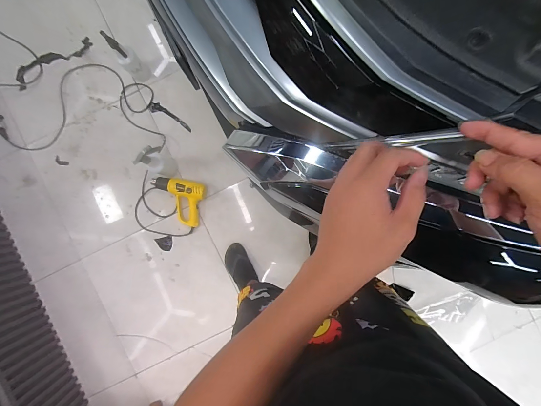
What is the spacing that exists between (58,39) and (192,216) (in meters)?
1.033

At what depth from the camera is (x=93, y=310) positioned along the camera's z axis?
1304mm

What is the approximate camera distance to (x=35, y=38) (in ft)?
4.161

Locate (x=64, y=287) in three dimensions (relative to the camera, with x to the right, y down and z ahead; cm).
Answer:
(-98.8, 40.7, 131.3)

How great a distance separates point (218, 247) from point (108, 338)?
25.81 inches

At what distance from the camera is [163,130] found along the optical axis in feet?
4.218

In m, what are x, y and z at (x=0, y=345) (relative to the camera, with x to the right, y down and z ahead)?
(-1.032, 0.545, 1.047)

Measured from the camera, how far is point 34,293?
1253 millimetres

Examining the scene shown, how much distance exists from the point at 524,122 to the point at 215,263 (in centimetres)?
131.9

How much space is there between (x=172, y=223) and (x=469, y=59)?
1254 millimetres

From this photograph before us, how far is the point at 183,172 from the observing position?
1.304 meters

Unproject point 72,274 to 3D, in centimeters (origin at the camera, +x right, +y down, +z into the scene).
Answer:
(-95.3, 34.4, 131.6)

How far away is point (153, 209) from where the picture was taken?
51.17 inches

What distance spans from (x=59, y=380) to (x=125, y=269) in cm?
54.2

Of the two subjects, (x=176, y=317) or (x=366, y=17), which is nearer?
(x=366, y=17)

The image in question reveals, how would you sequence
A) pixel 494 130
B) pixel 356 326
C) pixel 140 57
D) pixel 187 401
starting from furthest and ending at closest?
1. pixel 140 57
2. pixel 356 326
3. pixel 187 401
4. pixel 494 130

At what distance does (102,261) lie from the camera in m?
1.282

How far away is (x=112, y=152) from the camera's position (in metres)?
1.298

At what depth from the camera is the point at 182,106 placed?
4.255 feet

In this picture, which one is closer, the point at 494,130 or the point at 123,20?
the point at 494,130

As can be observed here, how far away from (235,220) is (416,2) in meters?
1.154

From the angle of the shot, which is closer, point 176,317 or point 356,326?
point 356,326

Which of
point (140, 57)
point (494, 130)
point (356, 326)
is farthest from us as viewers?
point (140, 57)
